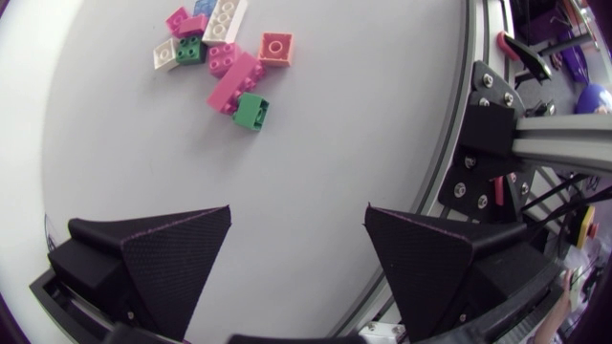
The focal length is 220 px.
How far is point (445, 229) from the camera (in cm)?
5.2
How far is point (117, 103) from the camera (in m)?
0.245
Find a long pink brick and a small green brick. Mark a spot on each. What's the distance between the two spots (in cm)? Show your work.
Long pink brick: at (245, 73), depth ≈ 19.2 cm
Small green brick: at (250, 116), depth ≈ 19.2 cm
Offset in the image plane ≈ 4.3 cm
Depth offset = 19.2 - 19.2 = 0.0 cm
Total distance = sqrt(offset in the image plane^2 + depth offset^2) = sqrt(4.3^2 + 0.0^2) = 4.3 cm
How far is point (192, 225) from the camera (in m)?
0.074
